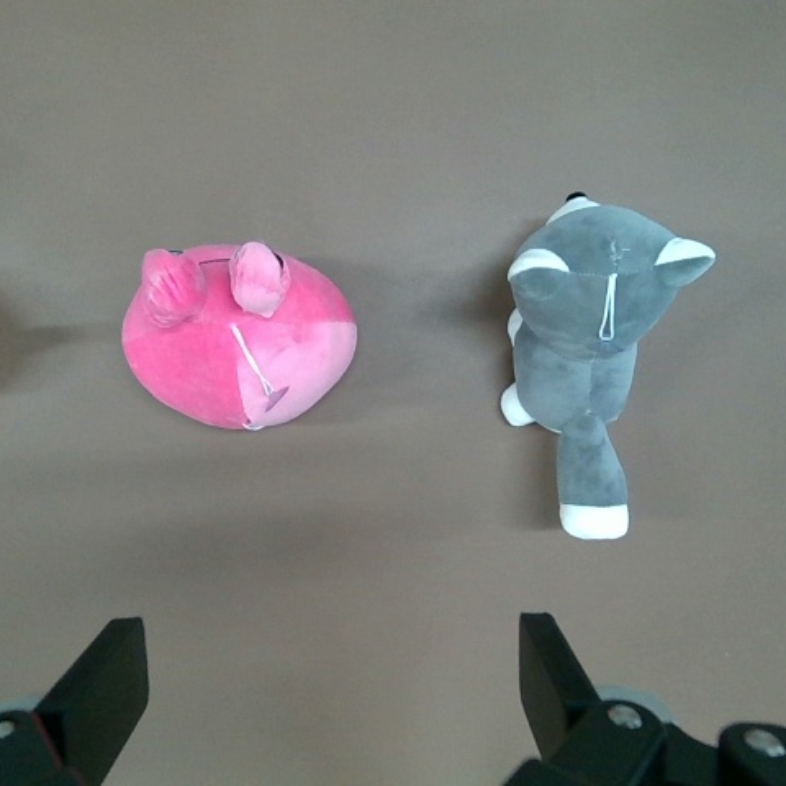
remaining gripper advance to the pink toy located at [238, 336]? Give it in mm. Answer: Approximately 302 millimetres
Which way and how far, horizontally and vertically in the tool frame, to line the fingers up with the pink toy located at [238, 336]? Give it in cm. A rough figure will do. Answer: Left: 9 centimetres, up: 7 centimetres
